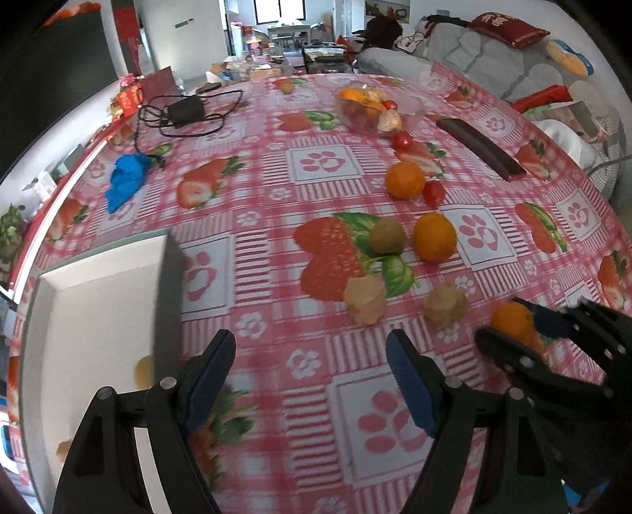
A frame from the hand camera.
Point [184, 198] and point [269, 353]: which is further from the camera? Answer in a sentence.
It would be point [184, 198].
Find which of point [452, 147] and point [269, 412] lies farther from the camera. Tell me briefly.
Point [452, 147], by depth.
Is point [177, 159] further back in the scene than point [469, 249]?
yes
